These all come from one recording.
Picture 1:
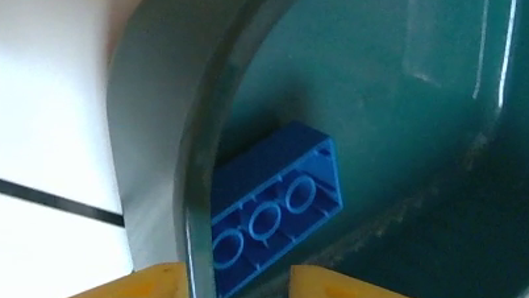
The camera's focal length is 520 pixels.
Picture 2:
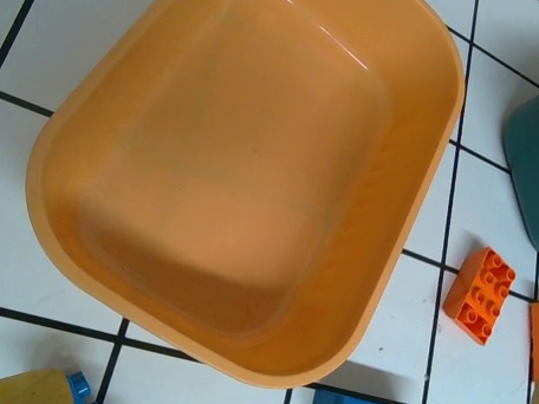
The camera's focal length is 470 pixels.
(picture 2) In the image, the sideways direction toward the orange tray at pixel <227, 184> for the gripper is left.
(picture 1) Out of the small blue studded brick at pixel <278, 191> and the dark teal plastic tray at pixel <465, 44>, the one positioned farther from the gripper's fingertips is the dark teal plastic tray.
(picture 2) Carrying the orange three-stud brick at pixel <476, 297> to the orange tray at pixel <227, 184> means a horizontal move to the left in the frame.
